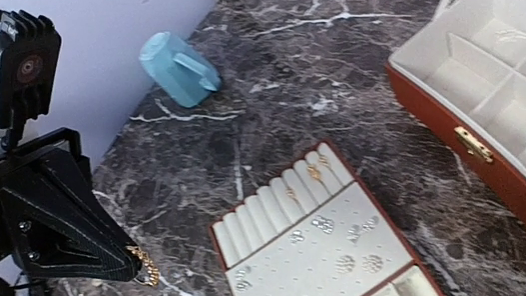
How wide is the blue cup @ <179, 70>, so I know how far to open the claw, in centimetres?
Around 7.5 cm across.
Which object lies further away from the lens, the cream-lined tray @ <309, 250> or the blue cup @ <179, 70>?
It's the blue cup.
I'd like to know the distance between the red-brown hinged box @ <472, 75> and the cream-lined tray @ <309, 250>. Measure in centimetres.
About 23.8 cm.
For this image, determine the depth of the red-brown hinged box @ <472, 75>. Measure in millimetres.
Close to 270 mm.
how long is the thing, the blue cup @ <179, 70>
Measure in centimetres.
It measures roughly 12.4 cm.
